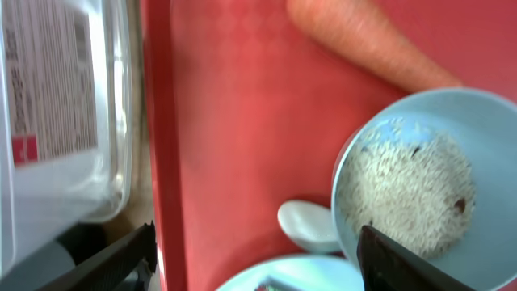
If the carrot were pushed to the left in the image, would it end up nearer the photo's centre?
yes
If every pixel's x were replaced by width minus x, which side would the carrot land on, left or right?
left
